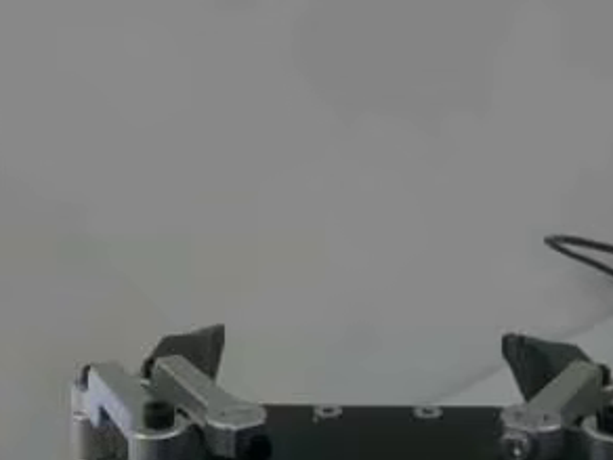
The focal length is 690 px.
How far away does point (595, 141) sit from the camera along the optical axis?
0.678 metres

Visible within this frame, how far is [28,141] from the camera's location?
0.655 m

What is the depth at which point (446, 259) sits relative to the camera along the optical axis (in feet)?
2.268

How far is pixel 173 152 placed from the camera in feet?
2.177

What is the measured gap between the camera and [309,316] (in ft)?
2.279

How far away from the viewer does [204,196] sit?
67.2cm

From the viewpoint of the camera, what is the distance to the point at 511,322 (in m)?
0.704

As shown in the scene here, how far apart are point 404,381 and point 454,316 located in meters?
0.083

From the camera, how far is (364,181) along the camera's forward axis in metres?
0.676

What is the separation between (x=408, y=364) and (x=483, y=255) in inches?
5.26

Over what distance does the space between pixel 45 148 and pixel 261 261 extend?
23.1 centimetres

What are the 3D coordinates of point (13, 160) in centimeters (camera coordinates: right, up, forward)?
(-27.6, 6.6, 65.6)

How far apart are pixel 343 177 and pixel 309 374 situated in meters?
0.200

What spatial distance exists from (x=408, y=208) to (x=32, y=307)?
1.235 feet

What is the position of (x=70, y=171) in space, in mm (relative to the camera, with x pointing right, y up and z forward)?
(-224, 56, 661)

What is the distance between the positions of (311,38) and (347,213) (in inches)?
6.75

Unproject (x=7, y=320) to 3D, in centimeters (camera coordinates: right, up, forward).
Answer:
(-28.7, -8.6, 67.9)

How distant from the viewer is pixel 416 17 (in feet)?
2.145
